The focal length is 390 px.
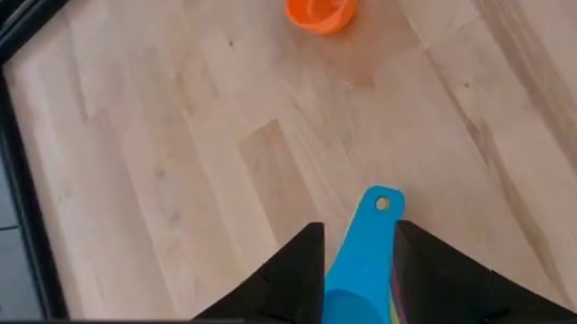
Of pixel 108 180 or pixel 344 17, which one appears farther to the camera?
pixel 108 180

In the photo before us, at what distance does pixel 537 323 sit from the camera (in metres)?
0.051

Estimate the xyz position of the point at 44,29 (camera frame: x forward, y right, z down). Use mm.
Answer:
(546, -318, -173)

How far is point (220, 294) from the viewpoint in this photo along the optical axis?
38.0cm

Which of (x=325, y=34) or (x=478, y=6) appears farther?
(x=325, y=34)

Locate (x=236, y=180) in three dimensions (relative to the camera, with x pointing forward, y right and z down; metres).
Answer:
(0.381, -0.049, 0.018)

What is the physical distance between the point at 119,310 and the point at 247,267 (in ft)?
0.586

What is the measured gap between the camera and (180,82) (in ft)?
1.393

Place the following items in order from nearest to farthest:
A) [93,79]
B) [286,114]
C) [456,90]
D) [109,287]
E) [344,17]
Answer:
[456,90], [344,17], [286,114], [109,287], [93,79]

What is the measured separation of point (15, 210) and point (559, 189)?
1.922ft

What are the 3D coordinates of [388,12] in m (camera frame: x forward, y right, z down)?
(0.321, 0.083, -0.124)

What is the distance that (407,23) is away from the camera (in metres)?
0.313

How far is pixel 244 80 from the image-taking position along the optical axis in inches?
15.17

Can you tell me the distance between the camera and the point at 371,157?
1.043 feet

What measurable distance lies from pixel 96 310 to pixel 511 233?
1.451 feet

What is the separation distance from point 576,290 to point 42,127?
598 millimetres

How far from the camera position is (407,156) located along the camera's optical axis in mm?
304

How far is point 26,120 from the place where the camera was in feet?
1.803

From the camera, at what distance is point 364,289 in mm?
250

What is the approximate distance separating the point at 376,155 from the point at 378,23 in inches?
4.35

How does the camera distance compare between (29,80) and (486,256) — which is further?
(29,80)

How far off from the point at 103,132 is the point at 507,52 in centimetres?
42.7

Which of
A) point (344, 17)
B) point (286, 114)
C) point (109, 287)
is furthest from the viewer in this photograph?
point (109, 287)
